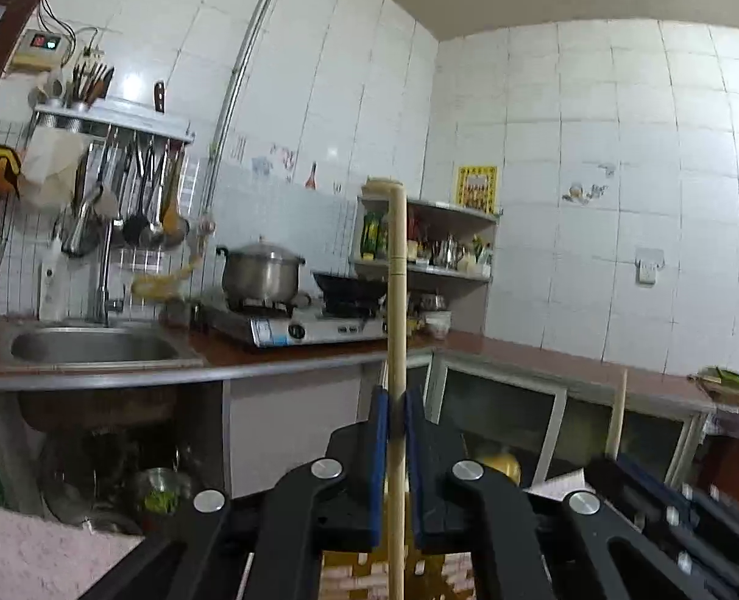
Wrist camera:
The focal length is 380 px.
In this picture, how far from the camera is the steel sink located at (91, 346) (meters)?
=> About 0.737 m.
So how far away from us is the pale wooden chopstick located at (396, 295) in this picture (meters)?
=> Roughly 0.131 m.
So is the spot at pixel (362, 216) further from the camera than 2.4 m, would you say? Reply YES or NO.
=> NO.
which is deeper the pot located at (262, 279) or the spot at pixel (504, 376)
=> Farther: the spot at pixel (504, 376)
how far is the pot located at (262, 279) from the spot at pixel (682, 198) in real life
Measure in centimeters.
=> The distance is about 181.0 cm.
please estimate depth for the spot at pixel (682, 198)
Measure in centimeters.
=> Roughly 125.0 cm from the viewpoint.
